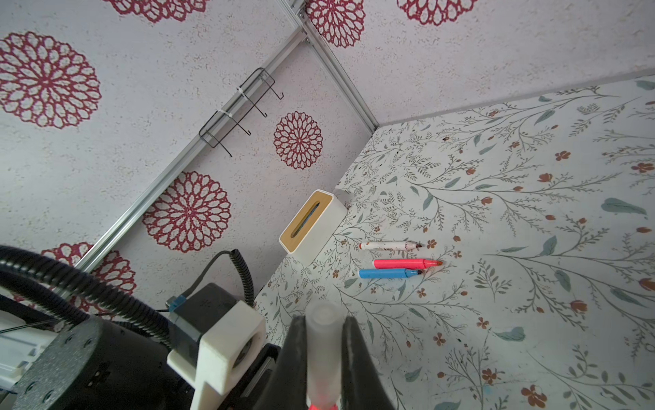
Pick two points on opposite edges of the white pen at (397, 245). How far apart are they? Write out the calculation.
True span ~ 13.0 cm
Endpoints: (359, 247), (425, 245)
Span in pixels = sqrt((425 - 359)**2 + (247 - 245)**2) = 66 px
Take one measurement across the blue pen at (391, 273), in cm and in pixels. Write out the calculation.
True span ~ 10.9 cm
Endpoints: (359, 273), (420, 273)
Span in pixels = 420 - 359 = 61 px
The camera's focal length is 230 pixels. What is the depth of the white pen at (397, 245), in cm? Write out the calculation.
Distance from the camera = focal length * true span / span in pixels = 230 * 13.0 / 66 = 45.3 cm
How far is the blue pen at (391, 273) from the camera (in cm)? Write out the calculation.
Distance from the camera = focal length * true span / span in pixels = 230 * 10.9 / 61 = 41.1 cm
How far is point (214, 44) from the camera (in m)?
0.60
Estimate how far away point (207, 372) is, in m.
0.12
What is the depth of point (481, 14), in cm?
42.0
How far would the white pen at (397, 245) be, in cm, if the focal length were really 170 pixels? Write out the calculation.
Distance from the camera = focal length * true span / span in pixels = 170 * 13.0 / 66 = 33.5 cm
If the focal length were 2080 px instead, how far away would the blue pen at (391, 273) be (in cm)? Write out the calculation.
Distance from the camera = focal length * true span / span in pixels = 2080 * 10.9 / 61 = 371.7 cm
